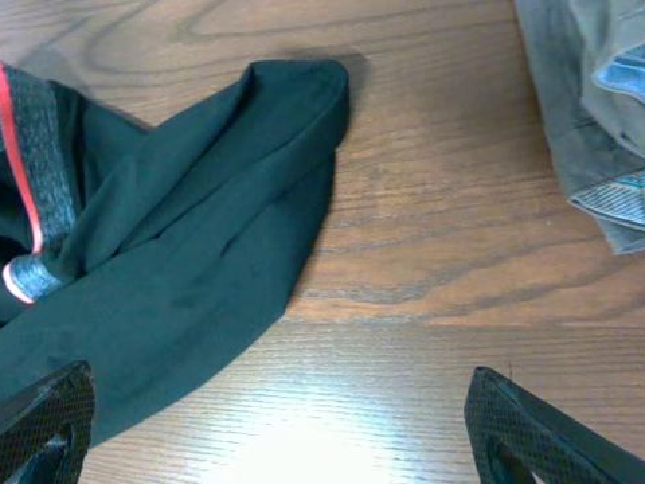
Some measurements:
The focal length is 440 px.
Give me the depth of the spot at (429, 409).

Approximately 27.5 cm.

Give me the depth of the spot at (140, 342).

Approximately 31.1 cm.

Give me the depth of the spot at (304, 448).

Approximately 29.0 cm.

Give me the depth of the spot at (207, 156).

Approximately 31.0 cm.

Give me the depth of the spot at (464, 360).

Approximately 27.4 cm.

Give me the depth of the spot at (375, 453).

Approximately 27.9 cm.

